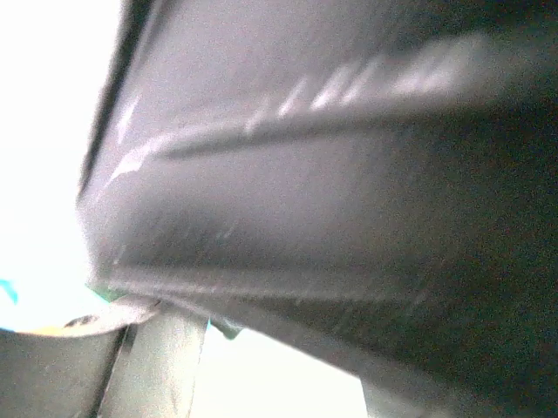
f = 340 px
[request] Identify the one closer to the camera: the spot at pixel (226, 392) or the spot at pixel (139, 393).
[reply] the spot at pixel (139, 393)
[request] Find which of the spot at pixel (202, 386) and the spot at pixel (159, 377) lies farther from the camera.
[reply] the spot at pixel (202, 386)
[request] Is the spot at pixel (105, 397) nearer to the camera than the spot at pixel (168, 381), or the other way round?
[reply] the spot at pixel (105, 397)
